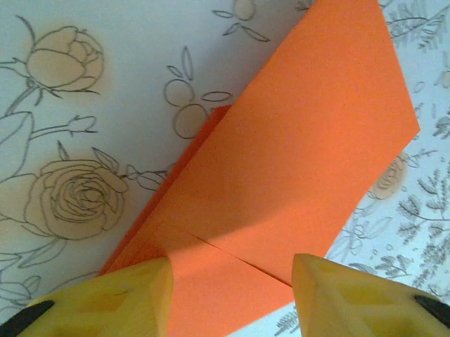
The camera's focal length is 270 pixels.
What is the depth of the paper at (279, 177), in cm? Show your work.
True size ≈ 14.2 cm
Edges: (176, 306), (390, 41)
Apparent size = √((390 − 176)² + (306 − 41)²) = 341 px
Distance from the camera = focal length × true size ÷ apparent size = 270 × 14.2 ÷ 341 = 11.2 cm
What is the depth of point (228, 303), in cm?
11.8
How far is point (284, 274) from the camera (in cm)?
12.7
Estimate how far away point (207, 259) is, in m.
0.11
